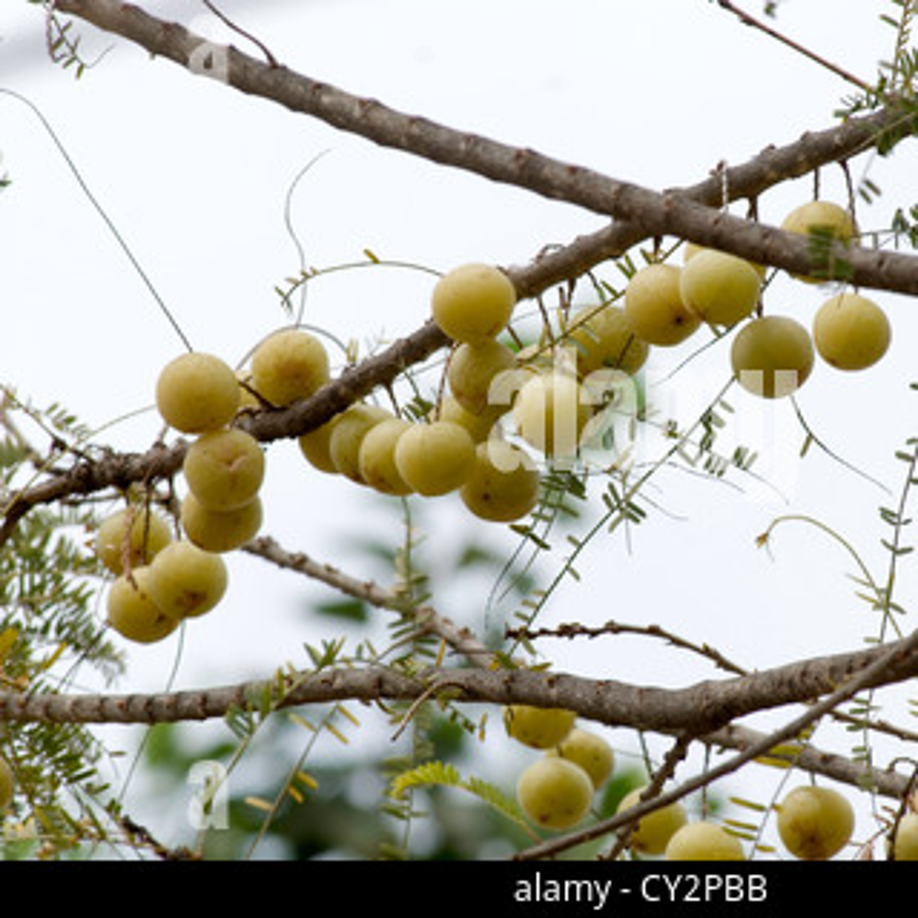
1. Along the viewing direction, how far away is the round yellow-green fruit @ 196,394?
90.3cm
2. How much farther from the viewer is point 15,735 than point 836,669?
18.5cm
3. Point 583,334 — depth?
91.3cm
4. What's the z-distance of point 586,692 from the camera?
89.1cm
